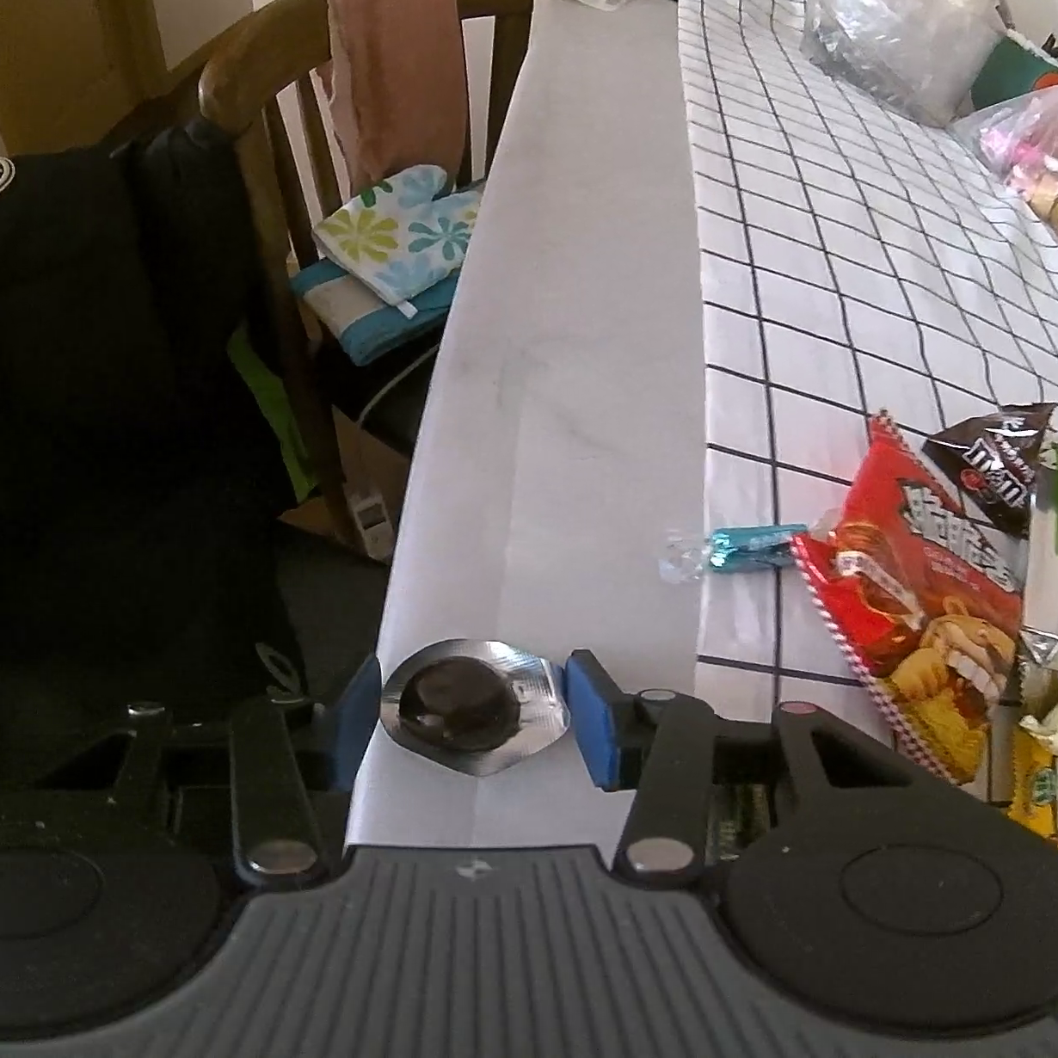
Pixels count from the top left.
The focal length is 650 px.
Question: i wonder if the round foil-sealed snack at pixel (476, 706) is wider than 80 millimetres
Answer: No

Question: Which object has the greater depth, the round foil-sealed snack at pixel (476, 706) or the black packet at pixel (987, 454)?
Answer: The black packet

